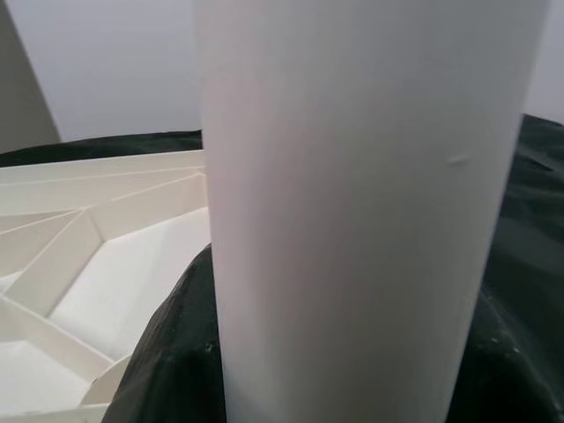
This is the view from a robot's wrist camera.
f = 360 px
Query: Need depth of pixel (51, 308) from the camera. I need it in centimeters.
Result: 22.8 centimeters
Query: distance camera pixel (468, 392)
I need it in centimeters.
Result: 6.0 centimeters
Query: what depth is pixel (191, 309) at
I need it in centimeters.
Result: 6.4 centimeters
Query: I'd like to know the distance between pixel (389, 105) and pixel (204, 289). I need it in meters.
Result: 0.046 meters
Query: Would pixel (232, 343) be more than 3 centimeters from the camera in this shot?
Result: yes
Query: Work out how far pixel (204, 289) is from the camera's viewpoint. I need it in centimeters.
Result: 6.8 centimeters
